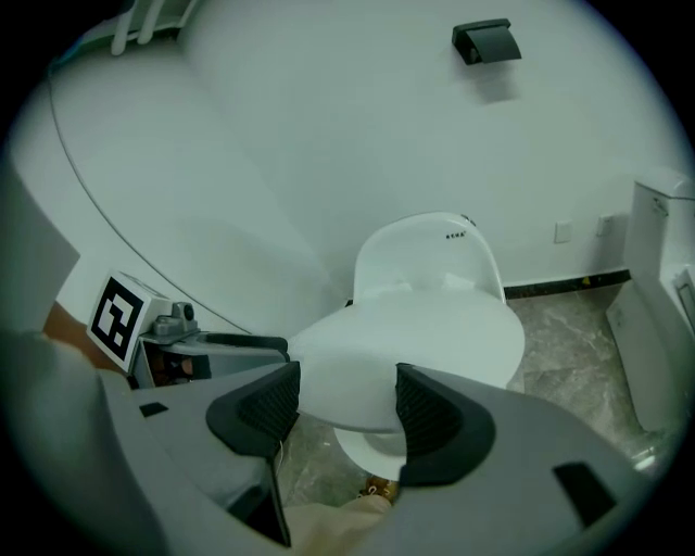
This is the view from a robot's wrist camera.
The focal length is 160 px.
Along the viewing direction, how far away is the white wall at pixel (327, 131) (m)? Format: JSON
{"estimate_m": 0.523}
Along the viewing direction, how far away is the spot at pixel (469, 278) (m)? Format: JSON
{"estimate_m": 0.357}
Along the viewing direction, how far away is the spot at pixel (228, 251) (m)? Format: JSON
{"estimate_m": 0.655}
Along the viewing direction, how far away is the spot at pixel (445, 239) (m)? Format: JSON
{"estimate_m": 0.361}
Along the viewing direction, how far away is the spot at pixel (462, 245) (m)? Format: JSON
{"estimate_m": 0.341}
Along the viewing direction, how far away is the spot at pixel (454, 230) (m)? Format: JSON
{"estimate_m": 0.340}
